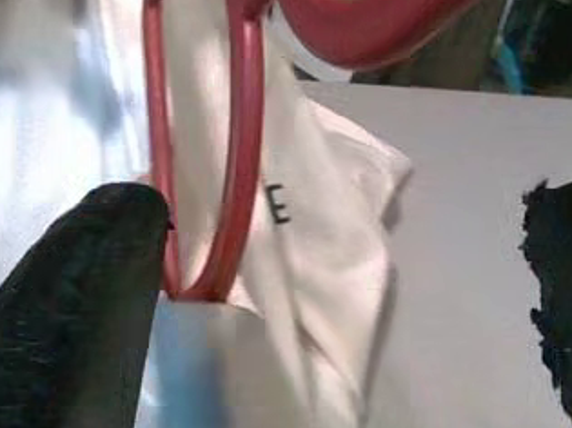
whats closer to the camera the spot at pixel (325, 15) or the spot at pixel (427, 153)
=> spot at pixel (325, 15)
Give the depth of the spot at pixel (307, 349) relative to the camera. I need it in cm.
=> 27.6
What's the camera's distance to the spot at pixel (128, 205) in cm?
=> 9.6
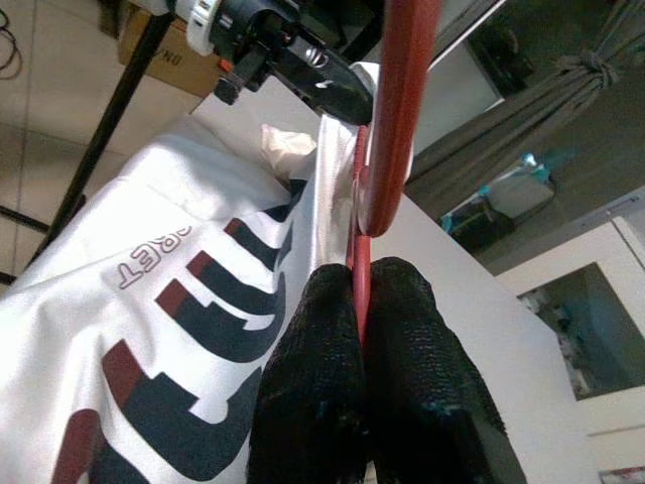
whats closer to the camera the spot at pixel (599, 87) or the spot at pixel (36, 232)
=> spot at pixel (36, 232)
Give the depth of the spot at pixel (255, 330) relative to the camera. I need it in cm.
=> 28.2
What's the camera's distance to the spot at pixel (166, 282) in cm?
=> 26.1
